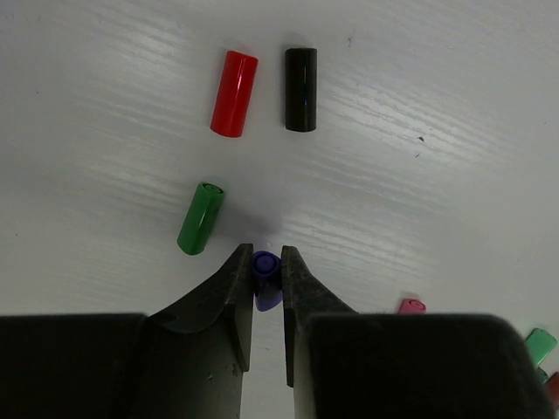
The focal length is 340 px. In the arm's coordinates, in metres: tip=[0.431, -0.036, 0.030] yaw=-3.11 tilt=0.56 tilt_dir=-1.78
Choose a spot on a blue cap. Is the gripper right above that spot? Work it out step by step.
Blue cap: pixel (266, 264)
Spot straight below the gripper: (268, 251)
Gap right in the picture ≈ -0.002 m
Gap up in the picture ≈ 0.002 m
Picture right, in the arm's axes = (cos(yaw), sin(yaw)) = (cos(-3.11), sin(-3.11)) = (-1.000, -0.032)
Picture up, in the arm's axes = (-sin(yaw), cos(yaw)) = (0.032, -1.000)
Move = gap right * picture right + gap up * picture up = -0.002 * (-1.000, -0.032) + 0.002 * (0.032, -1.000) = (0.002, -0.002) m
Target = tip + move = (0.431, -0.036) + (0.002, -0.002) = (0.433, -0.038) m
Length of the move = sqrt(0.002^2 + (-0.002)^2) = 0.003 m
Lined up (within 0.02 m)? 0.003 < 0.02, so yes
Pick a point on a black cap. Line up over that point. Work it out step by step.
Black cap: pixel (300, 58)
Spot straight below the gripper: (268, 251)
Gap right in the picture ≈ 0.013 m
Gap up in the picture ≈ 0.078 m
Picture right, in the arm's axes = (cos(yaw), sin(yaw)) = (cos(-3.11), sin(-3.11)) = (-1.000, -0.032)
Picture up, in the arm's axes = (-sin(yaw), cos(yaw)) = (0.032, -1.000)
Move = gap right * picture right + gap up * picture up = 0.013 * (-1.000, -0.032) + 0.078 * (0.032, -1.000) = (-0.011, -0.078) m
Target = tip + move = (0.431, -0.036) + (-0.011, -0.078) = (0.420, -0.114) m
Length of the move = sqrt((-0.011)^2 + (-0.078)^2) = 0.079 m
Lined up before moving (within 0.02 m)? 0.079 >= 0.02, so no
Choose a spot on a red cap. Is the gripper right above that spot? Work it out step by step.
Red cap: pixel (239, 67)
Spot straight below the gripper: (268, 251)
Gap right in the picture ≈ -0.009 m
Gap up in the picture ≈ 0.074 m
Picture right, in the arm's axes = (cos(yaw), sin(yaw)) = (cos(-3.11), sin(-3.11)) = (-1.000, -0.032)
Picture up, in the arm's axes = (-sin(yaw), cos(yaw)) = (0.032, -1.000)
Move = gap right * picture right + gap up * picture up = -0.009 * (-1.000, -0.032) + 0.074 * (0.032, -1.000) = (0.011, -0.074) m
Target = tip + move = (0.431, -0.036) + (0.011, -0.074) = (0.442, -0.110) m
Length of the move = sqrt(0.011^2 + (-0.074)^2) = 0.075 m
Lined up (within 0.02 m)? 0.075 >= 0.02, so no
